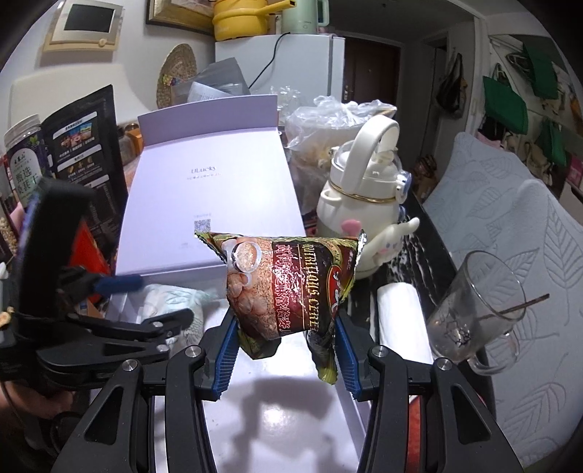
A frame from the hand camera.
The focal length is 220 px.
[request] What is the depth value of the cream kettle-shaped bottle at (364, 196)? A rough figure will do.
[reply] 204 millimetres
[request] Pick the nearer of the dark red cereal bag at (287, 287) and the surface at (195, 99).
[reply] the dark red cereal bag at (287, 287)
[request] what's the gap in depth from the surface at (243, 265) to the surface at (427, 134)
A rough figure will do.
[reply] 1992 millimetres
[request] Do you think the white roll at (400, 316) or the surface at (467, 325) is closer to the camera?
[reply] the surface at (467, 325)
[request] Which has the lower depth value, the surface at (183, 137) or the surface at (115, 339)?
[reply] the surface at (115, 339)
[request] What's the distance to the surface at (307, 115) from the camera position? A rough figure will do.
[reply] 288 millimetres
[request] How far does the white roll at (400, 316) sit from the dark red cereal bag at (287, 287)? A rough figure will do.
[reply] 175 millimetres
